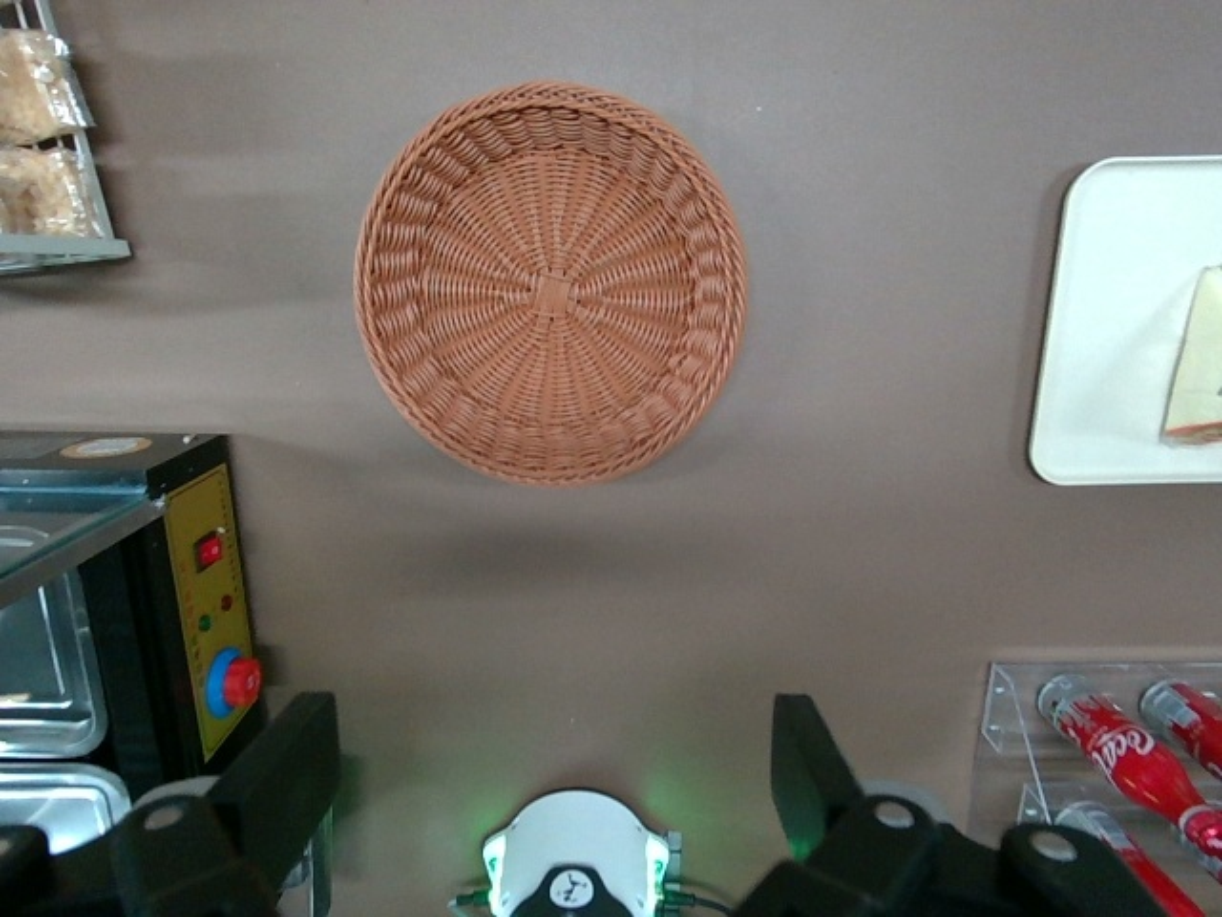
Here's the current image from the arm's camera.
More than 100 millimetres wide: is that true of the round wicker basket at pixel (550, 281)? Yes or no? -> yes
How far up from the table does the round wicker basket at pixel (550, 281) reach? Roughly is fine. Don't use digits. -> fifty-seven millimetres
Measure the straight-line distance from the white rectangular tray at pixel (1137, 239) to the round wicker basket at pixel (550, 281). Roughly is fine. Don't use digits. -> four hundred seventy-two millimetres
